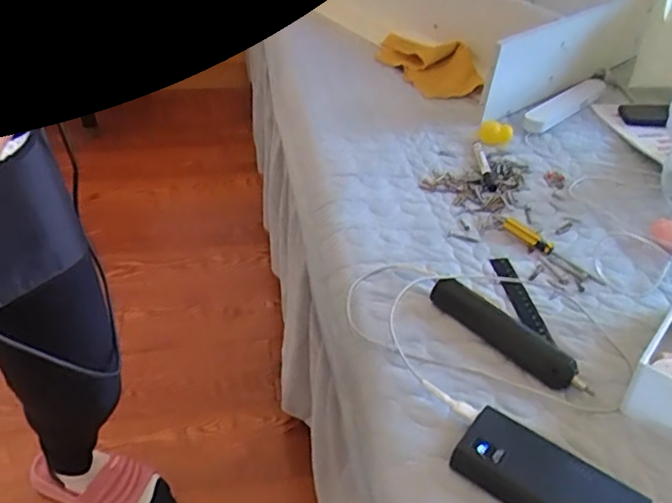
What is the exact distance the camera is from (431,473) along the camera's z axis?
48.8 cm

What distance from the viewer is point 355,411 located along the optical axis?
0.58m

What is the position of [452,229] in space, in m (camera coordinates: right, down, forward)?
(0.151, -0.029, 0.772)

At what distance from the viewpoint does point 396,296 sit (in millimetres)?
644

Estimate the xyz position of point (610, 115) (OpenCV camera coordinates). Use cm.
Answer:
(50.4, -25.0, 109.2)

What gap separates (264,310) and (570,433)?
0.79 metres

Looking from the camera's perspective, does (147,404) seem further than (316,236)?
Yes

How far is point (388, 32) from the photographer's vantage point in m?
1.20

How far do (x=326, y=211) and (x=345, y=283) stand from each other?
0.14 m

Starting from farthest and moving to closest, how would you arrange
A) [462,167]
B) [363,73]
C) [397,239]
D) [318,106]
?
[363,73], [318,106], [462,167], [397,239]

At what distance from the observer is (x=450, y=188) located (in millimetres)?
849

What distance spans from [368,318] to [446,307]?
0.283 feet

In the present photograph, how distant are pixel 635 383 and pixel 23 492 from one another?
896 mm

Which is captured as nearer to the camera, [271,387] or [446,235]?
[446,235]

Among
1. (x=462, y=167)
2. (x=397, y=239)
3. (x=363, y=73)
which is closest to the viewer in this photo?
(x=397, y=239)

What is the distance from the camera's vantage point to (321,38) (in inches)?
47.21

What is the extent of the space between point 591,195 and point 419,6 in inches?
22.32

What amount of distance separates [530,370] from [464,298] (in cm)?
9.9

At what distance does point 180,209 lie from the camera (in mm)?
1561

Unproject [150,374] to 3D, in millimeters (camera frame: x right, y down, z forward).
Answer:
(-337, 224, 1080)

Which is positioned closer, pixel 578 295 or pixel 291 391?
pixel 578 295

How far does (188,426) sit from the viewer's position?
1024mm

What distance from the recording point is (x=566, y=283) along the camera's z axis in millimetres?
692
